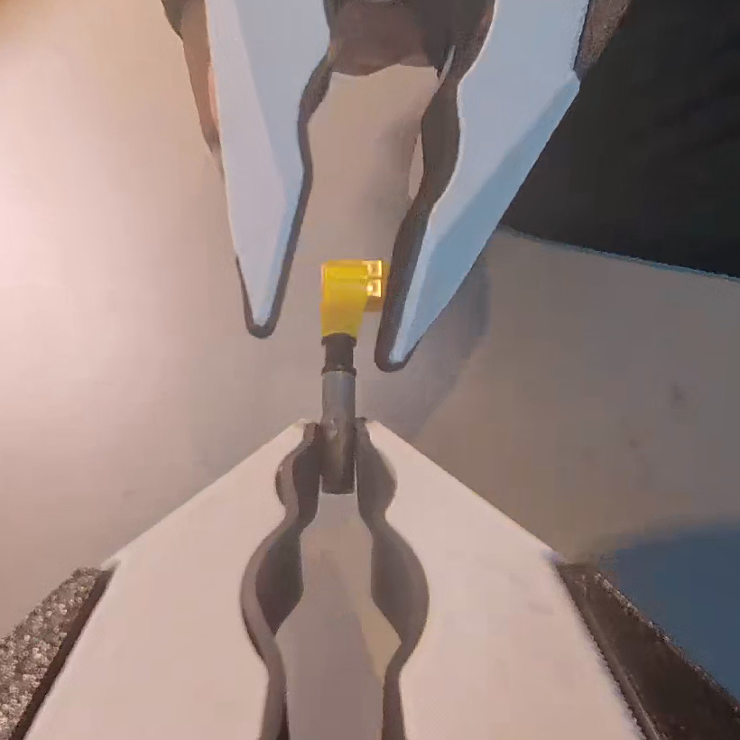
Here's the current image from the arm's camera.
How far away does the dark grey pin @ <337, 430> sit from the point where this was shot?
6 in from the camera.
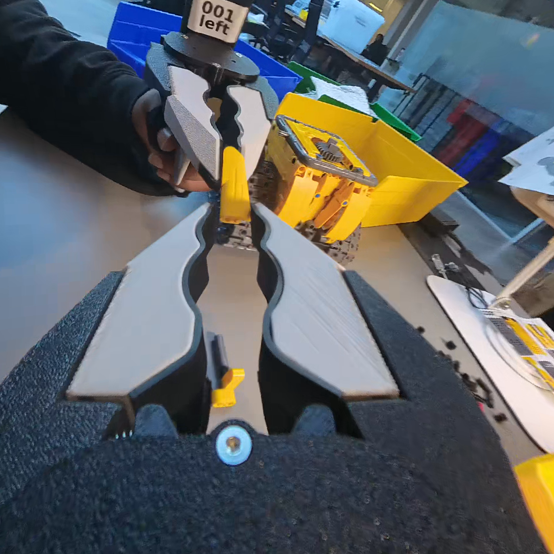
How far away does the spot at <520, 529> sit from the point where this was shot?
2 in from the camera.
